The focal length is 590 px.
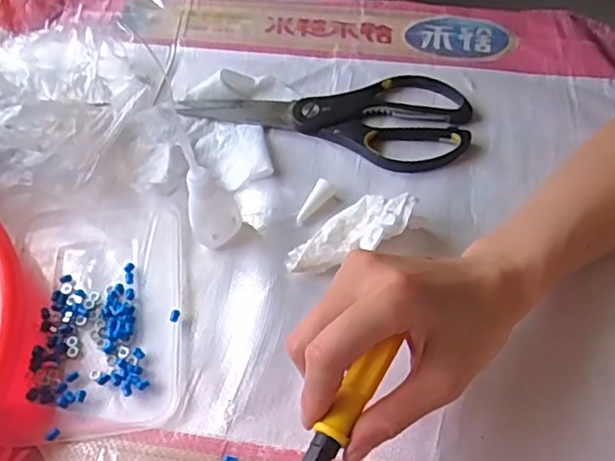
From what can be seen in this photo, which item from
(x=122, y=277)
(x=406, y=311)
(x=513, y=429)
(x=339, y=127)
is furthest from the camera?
(x=339, y=127)

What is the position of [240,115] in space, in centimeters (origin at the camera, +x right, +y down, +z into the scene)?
(-5.2, -9.0, 47.9)

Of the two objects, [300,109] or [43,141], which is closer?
[43,141]

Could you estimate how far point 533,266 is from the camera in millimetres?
317

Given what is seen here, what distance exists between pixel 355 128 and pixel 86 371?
0.257m

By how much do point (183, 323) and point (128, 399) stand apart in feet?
0.190

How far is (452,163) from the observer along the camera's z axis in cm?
44.2

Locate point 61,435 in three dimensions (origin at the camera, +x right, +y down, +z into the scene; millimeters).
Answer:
(-145, 122, 347)

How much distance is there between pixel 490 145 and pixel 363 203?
4.86 inches

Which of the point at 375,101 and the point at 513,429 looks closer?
the point at 513,429

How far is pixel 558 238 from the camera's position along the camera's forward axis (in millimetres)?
328

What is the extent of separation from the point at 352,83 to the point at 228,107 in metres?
0.102

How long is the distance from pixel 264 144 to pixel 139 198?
101mm

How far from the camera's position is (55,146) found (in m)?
0.432

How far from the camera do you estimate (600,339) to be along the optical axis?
0.356 m

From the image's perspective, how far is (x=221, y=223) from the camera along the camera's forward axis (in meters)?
0.401

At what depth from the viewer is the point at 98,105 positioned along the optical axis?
0.462 metres

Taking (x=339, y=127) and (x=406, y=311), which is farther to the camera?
(x=339, y=127)

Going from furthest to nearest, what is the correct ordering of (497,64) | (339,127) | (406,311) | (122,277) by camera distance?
(497,64)
(339,127)
(122,277)
(406,311)

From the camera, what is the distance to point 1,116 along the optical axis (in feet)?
1.353

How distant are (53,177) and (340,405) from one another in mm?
293

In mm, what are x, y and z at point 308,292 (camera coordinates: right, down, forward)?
(1, 42, 392)

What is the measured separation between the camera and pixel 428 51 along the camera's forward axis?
51.9 centimetres
